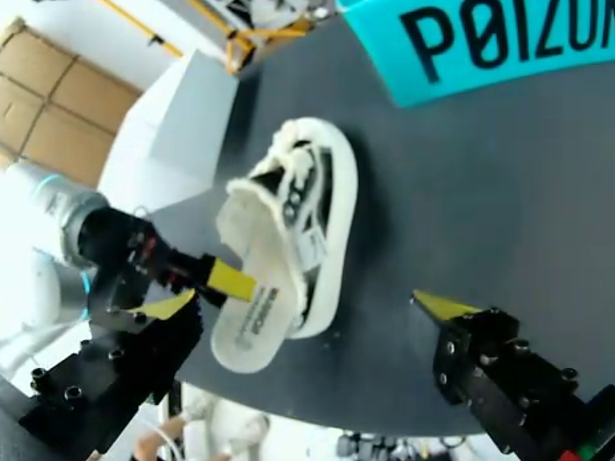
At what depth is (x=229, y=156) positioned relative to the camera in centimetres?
50.1

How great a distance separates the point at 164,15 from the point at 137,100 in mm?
824

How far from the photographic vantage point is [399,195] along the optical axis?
0.945 feet

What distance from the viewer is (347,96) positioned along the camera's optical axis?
37.2cm

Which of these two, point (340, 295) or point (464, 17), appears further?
point (340, 295)

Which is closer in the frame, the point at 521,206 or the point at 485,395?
the point at 485,395

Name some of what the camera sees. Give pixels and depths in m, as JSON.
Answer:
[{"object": "shoebox", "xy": [505, 16], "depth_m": 0.157}, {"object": "insole", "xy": [267, 318], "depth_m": 0.249}, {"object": "shoe", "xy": [291, 197], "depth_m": 0.259}]

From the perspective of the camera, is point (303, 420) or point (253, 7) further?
point (253, 7)

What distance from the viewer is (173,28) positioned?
1.608 meters

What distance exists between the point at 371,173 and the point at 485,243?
0.153 m

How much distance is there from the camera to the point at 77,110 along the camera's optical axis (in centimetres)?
104.8

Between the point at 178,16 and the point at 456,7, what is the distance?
89.27 inches

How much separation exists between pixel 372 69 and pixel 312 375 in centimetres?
41.3

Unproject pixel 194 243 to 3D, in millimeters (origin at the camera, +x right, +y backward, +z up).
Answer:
(-204, -483, -27)

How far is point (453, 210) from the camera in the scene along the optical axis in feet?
0.818

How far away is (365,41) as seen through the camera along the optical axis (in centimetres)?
22.7

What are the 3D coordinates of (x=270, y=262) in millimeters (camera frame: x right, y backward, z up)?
(-37, -278, -32)

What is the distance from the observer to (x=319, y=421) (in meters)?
0.260
